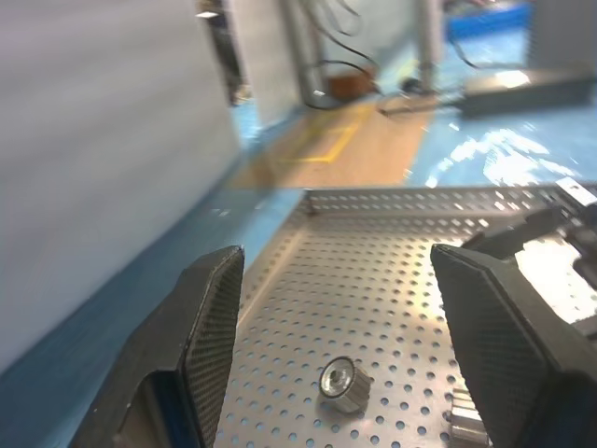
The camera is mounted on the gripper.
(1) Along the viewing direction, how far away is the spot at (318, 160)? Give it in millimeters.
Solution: 708 mm
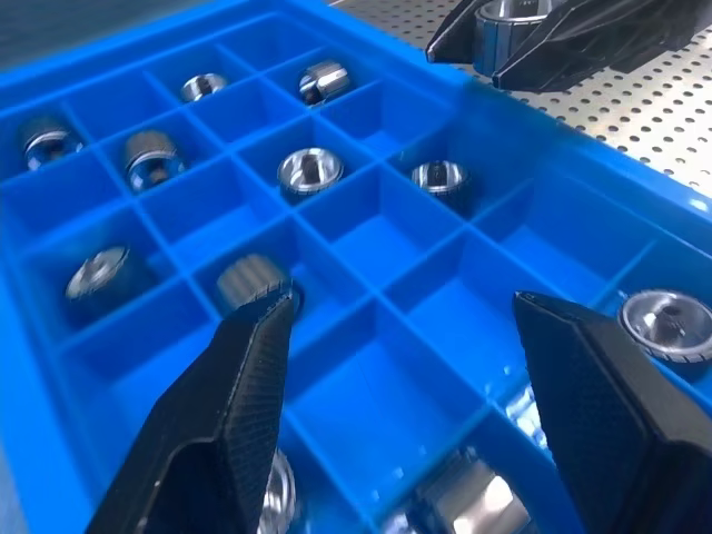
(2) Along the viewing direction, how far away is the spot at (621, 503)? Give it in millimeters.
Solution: 65 mm
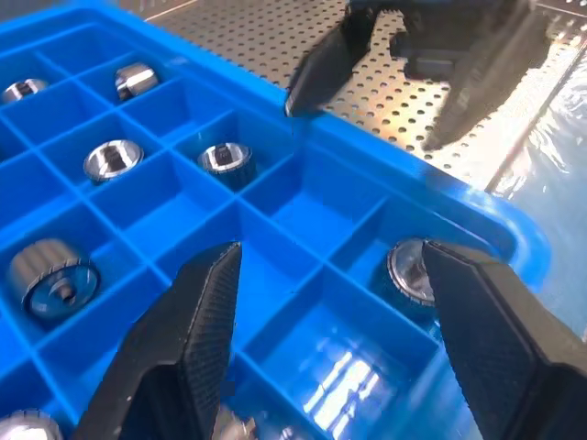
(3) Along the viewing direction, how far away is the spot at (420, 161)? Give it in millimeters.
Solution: 169 mm
